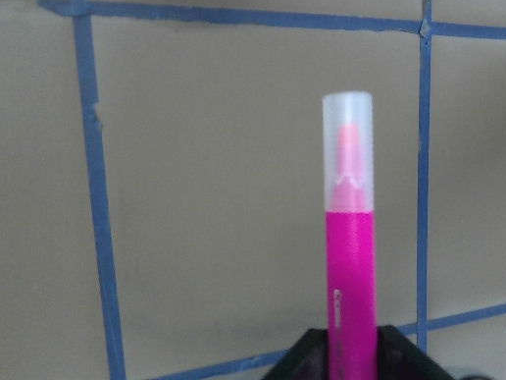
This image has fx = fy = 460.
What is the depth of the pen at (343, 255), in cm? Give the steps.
Physical span: about 1.4 cm
Endpoints: (327, 256), (374, 255)
Span in pixels = sqrt((374 - 327)^2 + (256 - 255)^2) = 47 px
Depth = focal length * physical span / span in pixels = 460 * 1.4 / 47 = 13.7 cm
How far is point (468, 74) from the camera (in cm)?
36.9
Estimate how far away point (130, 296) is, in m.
0.30
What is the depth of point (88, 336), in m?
0.30
